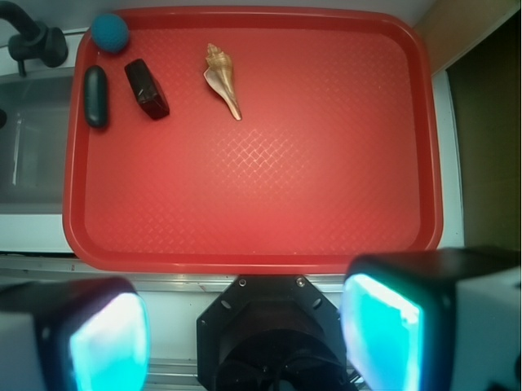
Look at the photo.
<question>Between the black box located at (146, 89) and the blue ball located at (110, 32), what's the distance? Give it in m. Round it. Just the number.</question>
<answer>0.09</answer>
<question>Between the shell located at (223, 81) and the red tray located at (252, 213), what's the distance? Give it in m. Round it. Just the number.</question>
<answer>0.14</answer>
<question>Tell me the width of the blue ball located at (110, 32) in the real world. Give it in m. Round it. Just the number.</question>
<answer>0.04</answer>
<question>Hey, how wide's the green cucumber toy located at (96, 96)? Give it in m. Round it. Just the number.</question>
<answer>0.02</answer>
